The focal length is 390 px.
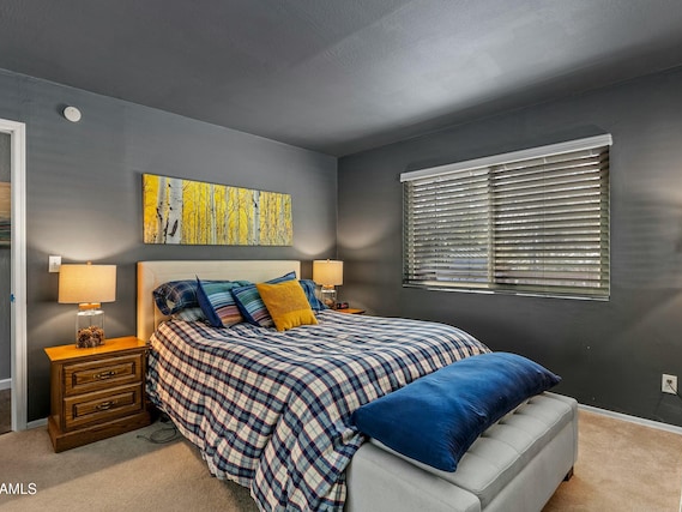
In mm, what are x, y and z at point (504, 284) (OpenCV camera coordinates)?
(1455, 258, 3539)

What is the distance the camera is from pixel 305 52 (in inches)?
94.4

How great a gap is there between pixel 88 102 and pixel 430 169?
3.06 meters

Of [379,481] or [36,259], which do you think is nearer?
[379,481]

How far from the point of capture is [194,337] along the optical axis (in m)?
2.56

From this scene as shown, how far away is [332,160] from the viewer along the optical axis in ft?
16.0

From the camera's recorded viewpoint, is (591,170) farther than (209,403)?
Yes

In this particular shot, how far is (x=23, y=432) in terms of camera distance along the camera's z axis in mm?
2613

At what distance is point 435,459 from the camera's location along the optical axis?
138 centimetres

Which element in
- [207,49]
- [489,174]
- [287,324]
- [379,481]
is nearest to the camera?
[379,481]

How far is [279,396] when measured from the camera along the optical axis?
5.88ft

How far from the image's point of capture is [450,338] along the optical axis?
8.21 ft

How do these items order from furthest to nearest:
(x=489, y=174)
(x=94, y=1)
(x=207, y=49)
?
(x=489, y=174)
(x=207, y=49)
(x=94, y=1)

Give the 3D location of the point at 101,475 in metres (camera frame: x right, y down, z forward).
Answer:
(-1.35, 1.23, 2.12)

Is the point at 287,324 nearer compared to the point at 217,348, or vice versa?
the point at 217,348

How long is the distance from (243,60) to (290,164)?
1.93 metres

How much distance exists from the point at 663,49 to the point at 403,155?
2.20 m

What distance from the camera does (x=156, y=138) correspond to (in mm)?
3312

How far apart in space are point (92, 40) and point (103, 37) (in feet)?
0.27

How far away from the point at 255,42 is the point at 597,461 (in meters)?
3.21

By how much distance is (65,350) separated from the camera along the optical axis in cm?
259

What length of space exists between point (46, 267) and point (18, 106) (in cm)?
116

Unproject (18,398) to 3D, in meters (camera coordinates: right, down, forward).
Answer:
(-2.27, 1.00, 2.63)
